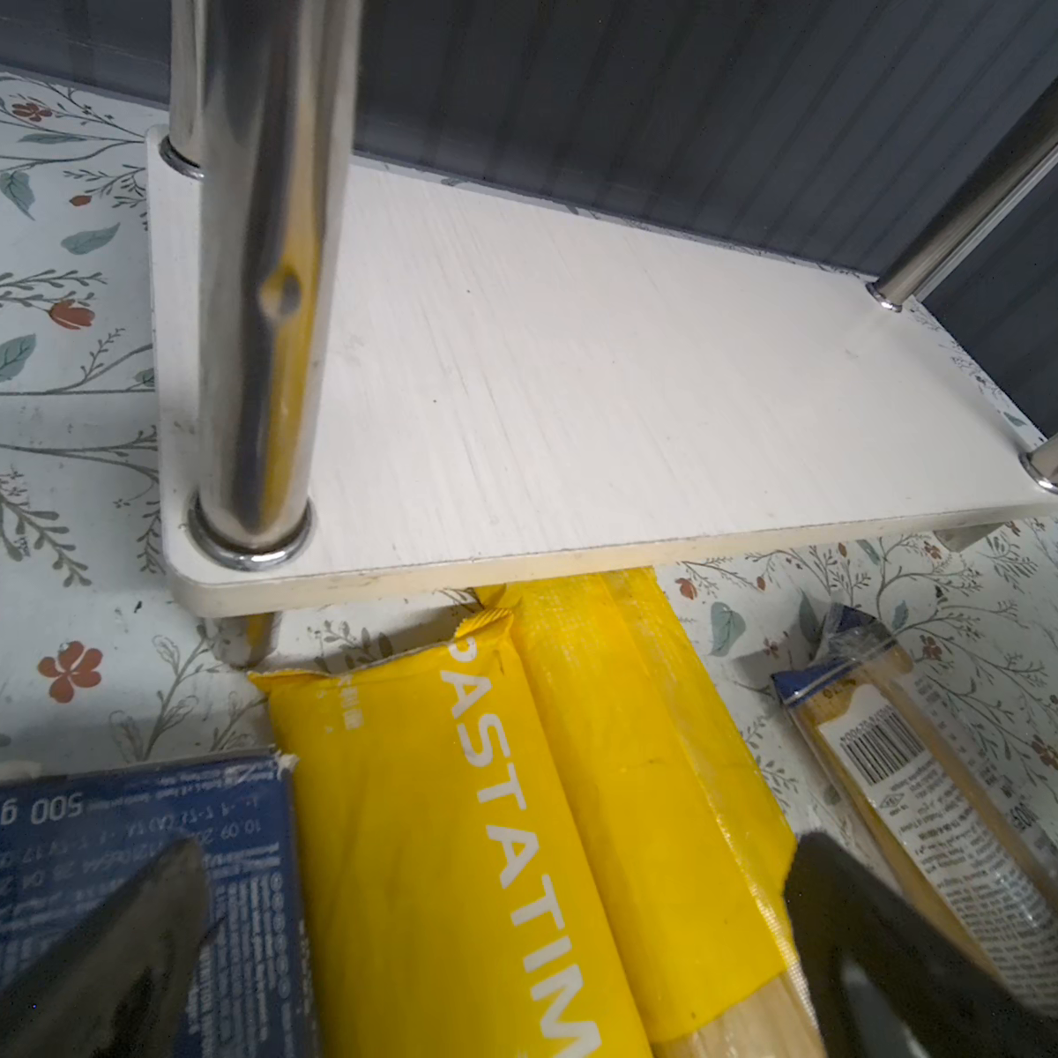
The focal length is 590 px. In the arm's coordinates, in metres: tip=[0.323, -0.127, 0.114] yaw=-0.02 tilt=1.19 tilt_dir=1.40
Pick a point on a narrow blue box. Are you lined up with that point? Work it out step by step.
Narrow blue box: at (47, 843)
Spot straight below the gripper: (394, 932)
Offset right in the picture ≈ -0.079 m
Offset up in the picture ≈ 0.010 m
Picture right, in the arm's axes = (cos(yaw), sin(yaw)) = (cos(-0.02), sin(-0.02)) = (1.000, -0.020)
Picture up, in the arm's axes = (-sin(yaw), cos(yaw)) = (0.020, 1.000)
Move = offset right × picture right + offset up × picture up = -0.079 × (1.000, -0.020) + 0.010 × (0.020, 1.000) = (-0.079, 0.012) m
New position = tip + move = (0.323, -0.127) + (-0.079, 0.012) = (0.244, -0.115) m
Length of the move = √((-0.079)² + 0.012²) = 0.080 m
Lined up (within 0.02 m)? 0.080 ≥ 0.02, so no
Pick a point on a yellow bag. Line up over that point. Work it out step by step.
Yellow bag: at (687, 835)
Spot straight below the gripper: (394, 932)
Offset right in the picture ≈ 0.093 m
Offset up in the picture ≈ 0.029 m
Picture right, in the arm's axes = (cos(yaw), sin(yaw)) = (cos(-0.02), sin(-0.02)) = (1.000, -0.020)
Picture up, in the arm's axes = (-sin(yaw), cos(yaw)) = (0.020, 1.000)
Move = offset right × picture right + offset up × picture up = 0.093 × (1.000, -0.020) + 0.029 × (0.020, 1.000) = (0.094, 0.027) m
New position = tip + move = (0.323, -0.127) + (0.094, 0.027) = (0.417, -0.100) m
Length of the move = √(0.094² + 0.027²) = 0.098 m
Lined up already (within 0.02 m)? 0.098 ≥ 0.02, so no
